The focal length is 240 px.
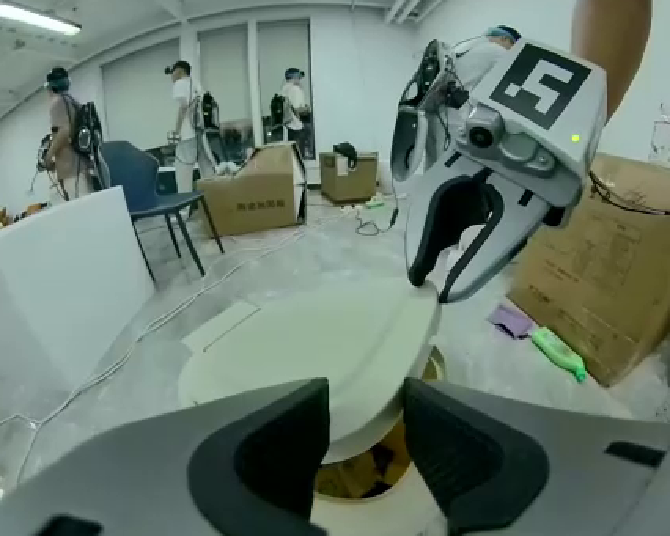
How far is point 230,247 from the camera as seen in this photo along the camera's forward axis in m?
1.670

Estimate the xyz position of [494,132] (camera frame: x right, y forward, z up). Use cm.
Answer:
(11.1, 13.3, 9.7)

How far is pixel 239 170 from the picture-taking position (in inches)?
67.73

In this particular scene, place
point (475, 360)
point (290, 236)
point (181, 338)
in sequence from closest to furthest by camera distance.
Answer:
point (475, 360) → point (181, 338) → point (290, 236)

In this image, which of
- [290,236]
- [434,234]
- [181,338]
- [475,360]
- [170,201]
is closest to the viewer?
[434,234]

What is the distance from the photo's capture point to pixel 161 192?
2.765 metres

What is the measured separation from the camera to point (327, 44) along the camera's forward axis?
8.878 ft

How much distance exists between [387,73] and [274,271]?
356.5 centimetres

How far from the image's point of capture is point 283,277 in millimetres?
1244

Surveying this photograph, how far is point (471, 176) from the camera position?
164mm

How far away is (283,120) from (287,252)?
2225 millimetres

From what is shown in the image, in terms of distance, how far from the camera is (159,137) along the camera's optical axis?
3.095 meters

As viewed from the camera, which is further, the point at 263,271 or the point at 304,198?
the point at 304,198

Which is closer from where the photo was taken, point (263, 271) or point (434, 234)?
point (434, 234)

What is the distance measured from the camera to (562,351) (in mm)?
572

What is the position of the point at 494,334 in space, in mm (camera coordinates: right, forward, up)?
(586, 752, -251)

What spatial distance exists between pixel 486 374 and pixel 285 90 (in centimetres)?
348.3

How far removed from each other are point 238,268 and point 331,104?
303.5 centimetres

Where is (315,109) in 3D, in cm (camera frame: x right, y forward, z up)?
(-33.9, 316.3, 234.8)

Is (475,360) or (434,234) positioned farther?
(475,360)

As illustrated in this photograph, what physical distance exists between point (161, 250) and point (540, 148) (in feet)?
7.462

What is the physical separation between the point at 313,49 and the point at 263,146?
2457 millimetres

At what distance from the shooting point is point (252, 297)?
3.574ft
